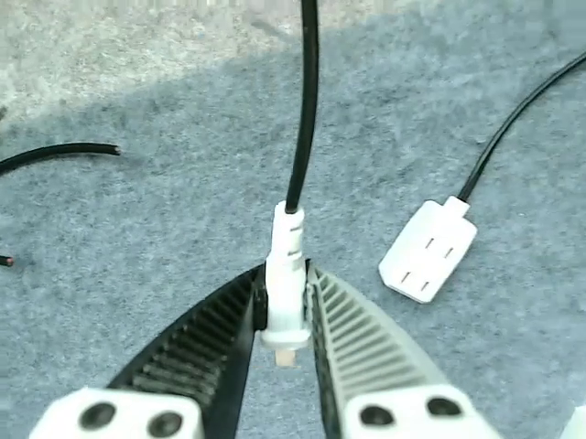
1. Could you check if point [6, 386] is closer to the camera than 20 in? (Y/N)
Y
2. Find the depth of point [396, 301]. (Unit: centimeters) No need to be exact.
That's 24 cm.
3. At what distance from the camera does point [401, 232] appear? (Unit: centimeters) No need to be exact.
I'd say 23 cm.
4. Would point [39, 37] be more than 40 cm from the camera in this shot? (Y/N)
N
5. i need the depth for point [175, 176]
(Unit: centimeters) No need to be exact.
Around 22 cm.
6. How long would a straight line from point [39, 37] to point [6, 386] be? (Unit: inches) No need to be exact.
Best guess: 9 in.
